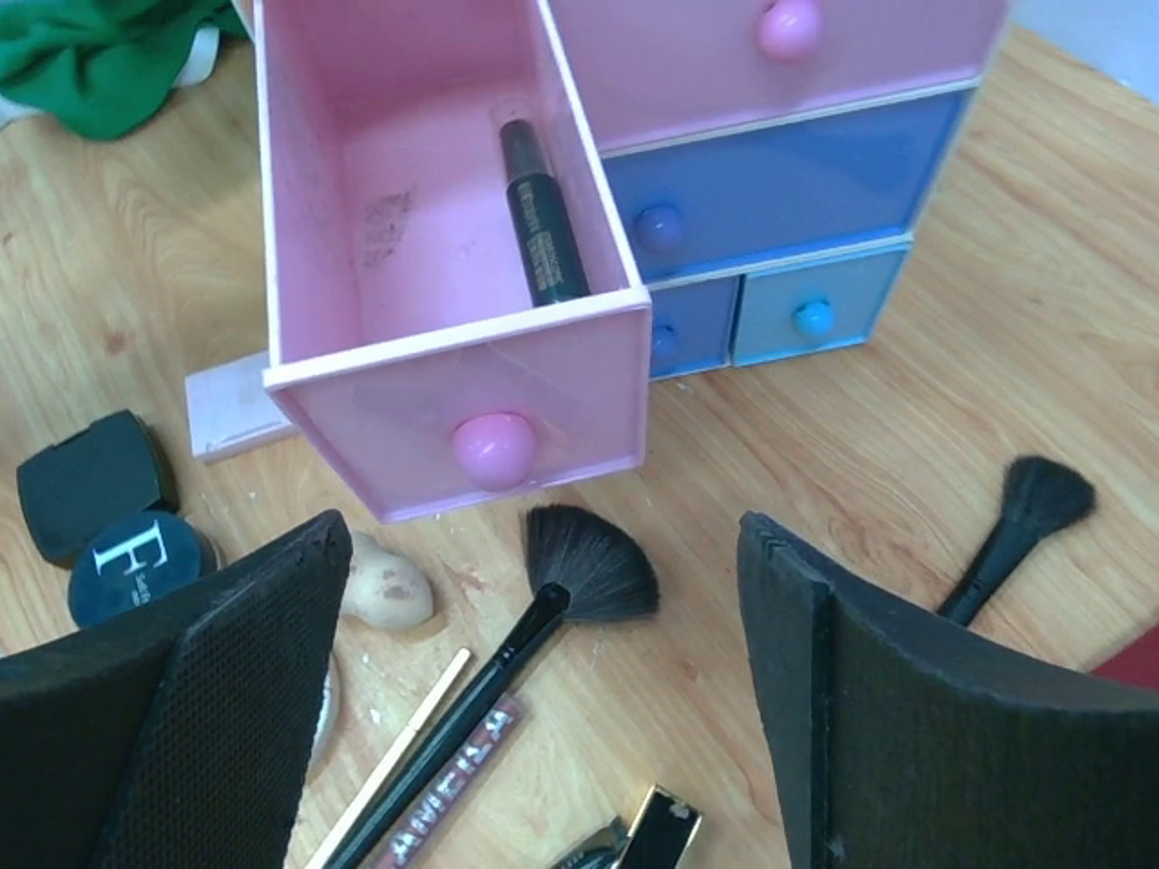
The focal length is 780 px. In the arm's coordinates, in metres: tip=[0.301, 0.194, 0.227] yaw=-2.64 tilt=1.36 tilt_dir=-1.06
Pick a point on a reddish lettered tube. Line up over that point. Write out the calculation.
Reddish lettered tube: pixel (440, 795)
Going straight down, the gripper lands at: (590, 710)
Gap right in the image ≈ -0.060 m
Gap up in the image ≈ -0.035 m
Image right, in the arm's axes = (cos(yaw), sin(yaw)) = (cos(-2.64), sin(-2.64)) = (-0.877, -0.481)
Image up, in the arm's axes = (-sin(yaw), cos(yaw)) = (0.481, -0.877)
Move = gap right * image right + gap up * image up = -0.060 * (-0.877, -0.481) + (-0.035) * (0.481, -0.877) = (0.036, 0.060) m
Goal = tip + move = (0.301, 0.194) + (0.036, 0.060) = (0.337, 0.254) m
Distance to move = sqrt(0.036^2 + 0.060^2) = 0.070 m
Lined up to begin with (within 0.02 m)? 0.070 >= 0.02, so no
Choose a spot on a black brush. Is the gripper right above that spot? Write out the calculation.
Black brush: pixel (585, 560)
Going straight down, the gripper lands at: (590, 710)
Gap right in the image ≈ -0.002 m
Gap up in the image ≈ 0.064 m
Image right, in the arm's axes = (cos(yaw), sin(yaw)) = (cos(-2.64), sin(-2.64)) = (-0.877, -0.481)
Image up, in the arm's axes = (-sin(yaw), cos(yaw)) = (0.481, -0.877)
Move = gap right * image right + gap up * image up = -0.002 * (-0.877, -0.481) + 0.064 * (0.481, -0.877) = (0.033, -0.055) m
Goal = tip + move = (0.301, 0.194) + (0.033, -0.055) = (0.334, 0.139) m
Distance to move = sqrt(0.033^2 + (-0.055)^2) = 0.064 m
Lined up (within 0.02 m)? 0.064 >= 0.02, so no
